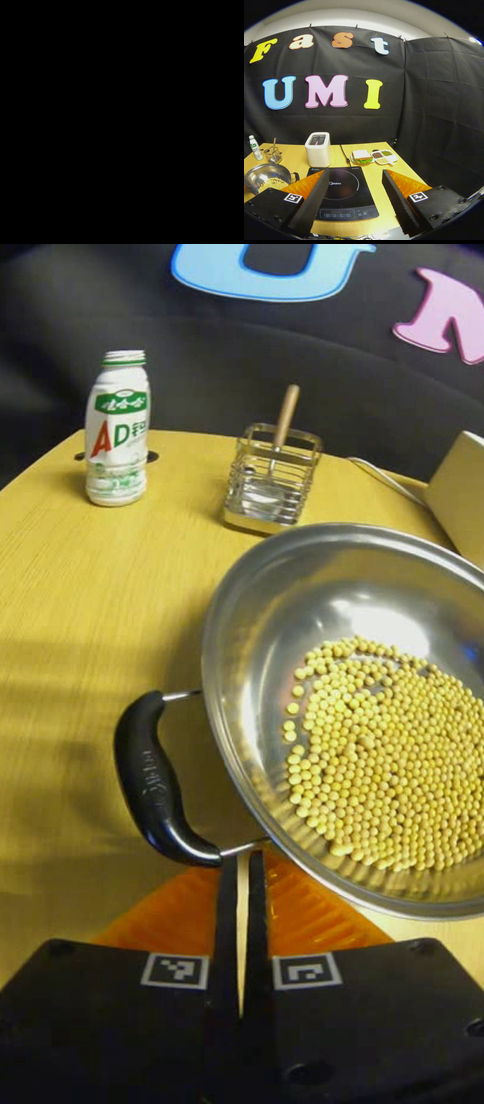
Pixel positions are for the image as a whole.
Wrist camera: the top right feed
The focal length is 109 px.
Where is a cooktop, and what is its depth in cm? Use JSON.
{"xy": [341, 188], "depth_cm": 37.5}
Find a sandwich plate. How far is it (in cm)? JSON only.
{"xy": [361, 156], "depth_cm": 63.1}
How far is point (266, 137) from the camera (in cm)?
78.4
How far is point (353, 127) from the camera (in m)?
1.042
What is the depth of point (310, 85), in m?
0.820
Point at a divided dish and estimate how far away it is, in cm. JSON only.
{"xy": [384, 156], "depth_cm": 67.5}
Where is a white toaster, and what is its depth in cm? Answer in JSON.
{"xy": [318, 149], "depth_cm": 53.4}
